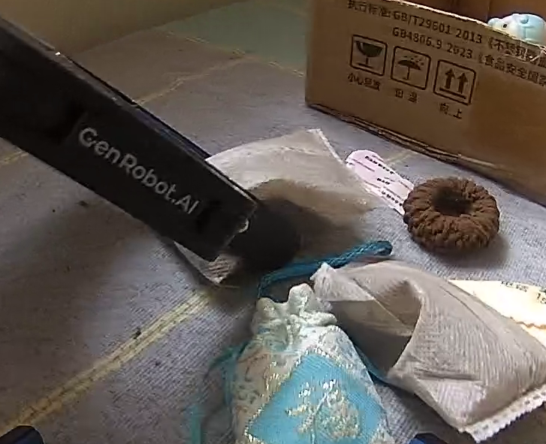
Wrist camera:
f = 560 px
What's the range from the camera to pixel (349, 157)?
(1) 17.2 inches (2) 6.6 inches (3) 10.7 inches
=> 3
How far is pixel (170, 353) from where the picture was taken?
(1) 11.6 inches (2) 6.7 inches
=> 2
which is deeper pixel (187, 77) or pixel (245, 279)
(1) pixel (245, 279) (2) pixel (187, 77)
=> 2
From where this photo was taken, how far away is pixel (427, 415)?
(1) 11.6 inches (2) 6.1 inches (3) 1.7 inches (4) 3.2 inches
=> 2
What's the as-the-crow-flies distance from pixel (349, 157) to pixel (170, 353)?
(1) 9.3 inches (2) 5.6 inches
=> 2
